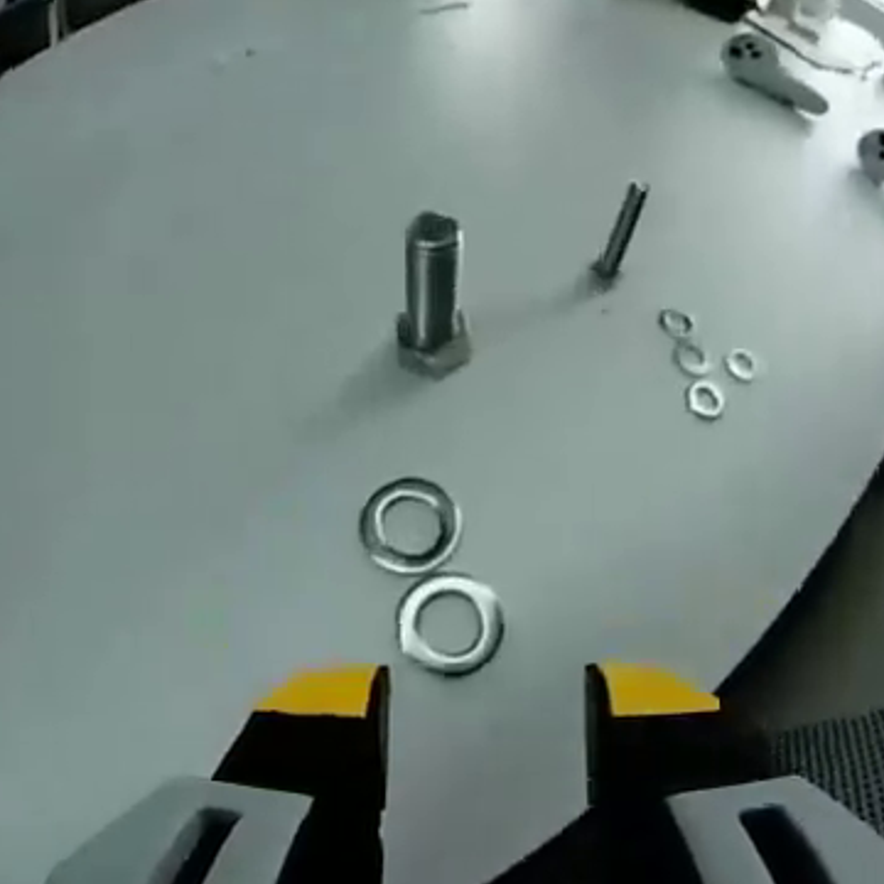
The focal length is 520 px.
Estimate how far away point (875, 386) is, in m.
0.24
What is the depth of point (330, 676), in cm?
9.7
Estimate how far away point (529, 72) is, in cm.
35.7
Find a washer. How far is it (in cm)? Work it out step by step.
Pixel: (448, 585)
Opposite edges: (399, 623), (502, 623)
Apparent size = 502 - 399 = 103 px
Physical size ≈ 3.6 cm
Distance = focal length · physical size / apparent size = 520 · 3.6 / 103 = 18.2 cm
